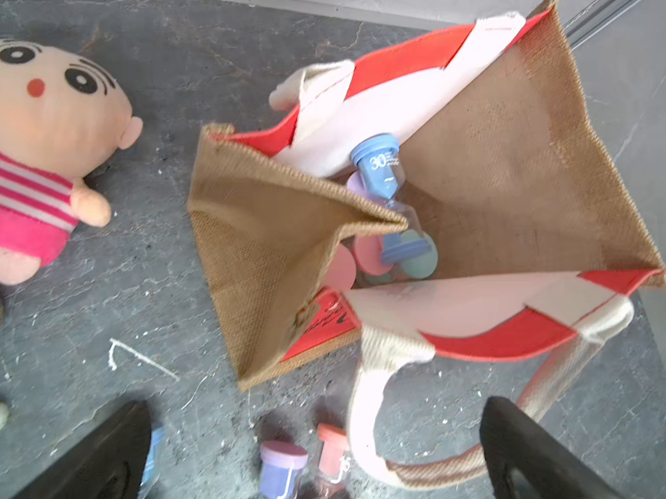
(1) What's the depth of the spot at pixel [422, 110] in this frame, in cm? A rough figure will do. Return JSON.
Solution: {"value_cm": 29}
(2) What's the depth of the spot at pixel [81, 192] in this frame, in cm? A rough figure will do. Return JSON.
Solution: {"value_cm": 27}
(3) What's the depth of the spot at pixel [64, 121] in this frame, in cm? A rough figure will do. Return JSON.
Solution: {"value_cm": 25}
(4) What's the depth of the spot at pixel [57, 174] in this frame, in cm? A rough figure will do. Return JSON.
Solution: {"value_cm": 26}
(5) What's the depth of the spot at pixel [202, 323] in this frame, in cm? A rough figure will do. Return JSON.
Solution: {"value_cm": 34}
